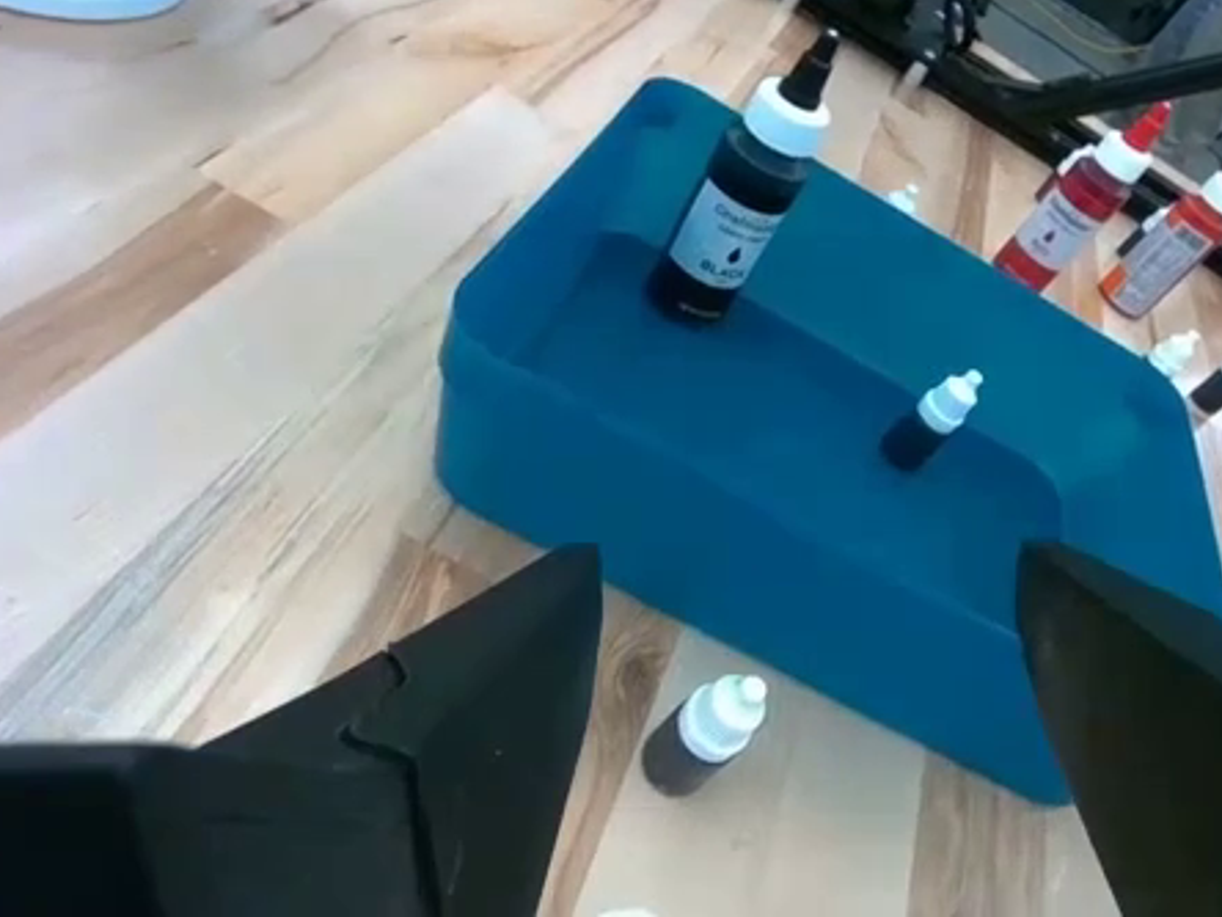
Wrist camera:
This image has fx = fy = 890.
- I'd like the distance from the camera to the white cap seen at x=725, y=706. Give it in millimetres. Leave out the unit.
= 220
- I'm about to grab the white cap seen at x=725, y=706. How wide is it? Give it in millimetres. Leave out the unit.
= 21
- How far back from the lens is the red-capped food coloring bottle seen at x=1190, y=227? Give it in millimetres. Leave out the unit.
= 532
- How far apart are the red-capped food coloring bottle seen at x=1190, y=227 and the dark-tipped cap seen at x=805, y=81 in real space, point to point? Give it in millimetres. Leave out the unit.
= 335
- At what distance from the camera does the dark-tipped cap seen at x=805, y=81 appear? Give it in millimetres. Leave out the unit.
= 308
